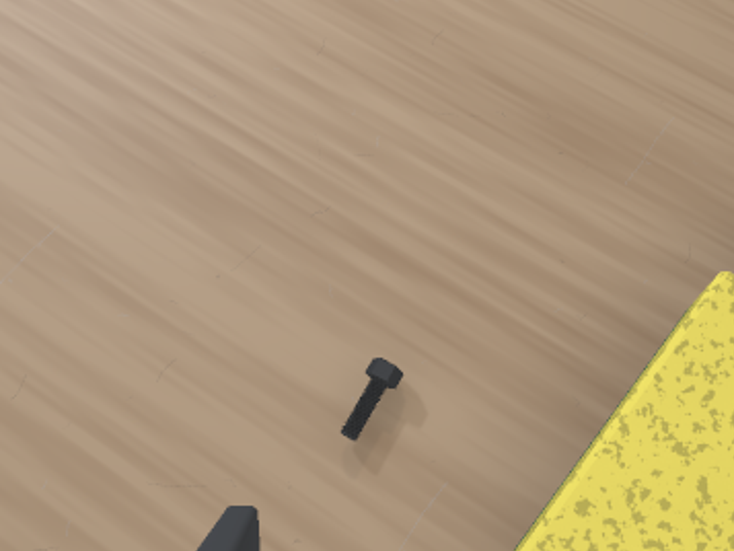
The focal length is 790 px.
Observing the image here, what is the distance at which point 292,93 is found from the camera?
0.290 metres

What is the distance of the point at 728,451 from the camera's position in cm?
19.9

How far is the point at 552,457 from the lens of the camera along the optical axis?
0.770ft

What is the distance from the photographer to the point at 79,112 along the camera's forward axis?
0.293 m

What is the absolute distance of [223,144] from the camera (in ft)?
0.932

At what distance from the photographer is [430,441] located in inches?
9.45

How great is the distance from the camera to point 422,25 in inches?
11.69

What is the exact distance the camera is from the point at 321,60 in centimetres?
29.4
